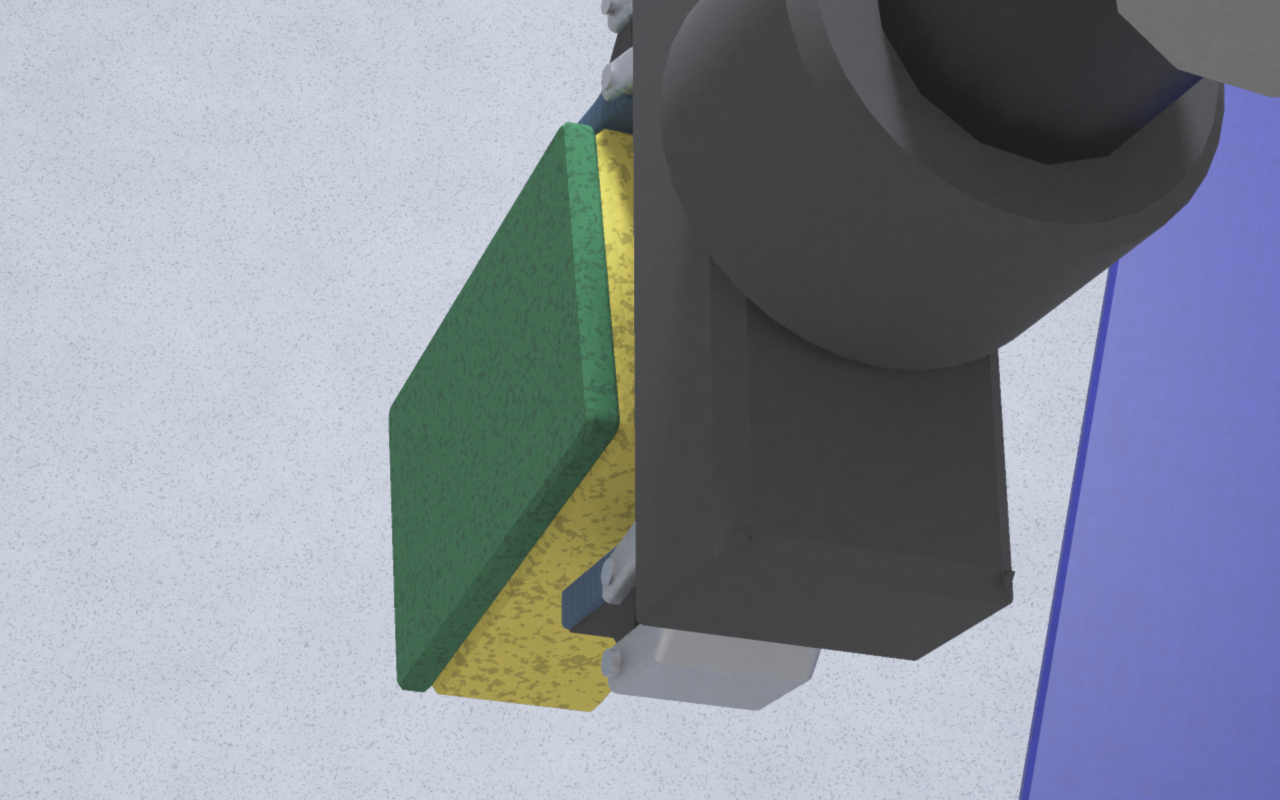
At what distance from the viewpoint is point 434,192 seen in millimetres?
1820

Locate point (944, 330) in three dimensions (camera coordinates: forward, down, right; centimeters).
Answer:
(38.9, -1.0, 4.2)

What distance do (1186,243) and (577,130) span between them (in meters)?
0.416

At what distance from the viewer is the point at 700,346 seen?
40.1cm

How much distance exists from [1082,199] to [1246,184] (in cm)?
51.9

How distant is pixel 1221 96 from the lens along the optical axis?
387 millimetres

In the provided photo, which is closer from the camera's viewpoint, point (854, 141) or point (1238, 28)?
point (1238, 28)

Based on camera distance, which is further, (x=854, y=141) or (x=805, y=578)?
(x=805, y=578)

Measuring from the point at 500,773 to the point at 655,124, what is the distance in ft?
3.921

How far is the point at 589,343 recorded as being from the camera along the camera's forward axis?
18.02 inches

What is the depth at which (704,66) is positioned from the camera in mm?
387

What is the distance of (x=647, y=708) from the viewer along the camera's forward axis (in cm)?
161.7

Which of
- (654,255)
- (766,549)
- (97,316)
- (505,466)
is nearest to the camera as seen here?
(766,549)

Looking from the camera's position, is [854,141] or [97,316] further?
[97,316]

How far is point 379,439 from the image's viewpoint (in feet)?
5.638

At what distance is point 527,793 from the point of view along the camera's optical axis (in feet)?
5.214

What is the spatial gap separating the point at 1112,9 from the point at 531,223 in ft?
0.570

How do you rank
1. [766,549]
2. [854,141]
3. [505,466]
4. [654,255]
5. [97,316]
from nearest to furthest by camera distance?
[854,141]
[766,549]
[654,255]
[505,466]
[97,316]

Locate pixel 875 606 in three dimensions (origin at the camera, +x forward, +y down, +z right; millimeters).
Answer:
(402, 30, 34)

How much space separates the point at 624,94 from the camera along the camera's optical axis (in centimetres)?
47.9

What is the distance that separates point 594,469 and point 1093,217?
0.122m

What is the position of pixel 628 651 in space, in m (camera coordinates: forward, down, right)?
(0.436, 0.039, -0.002)
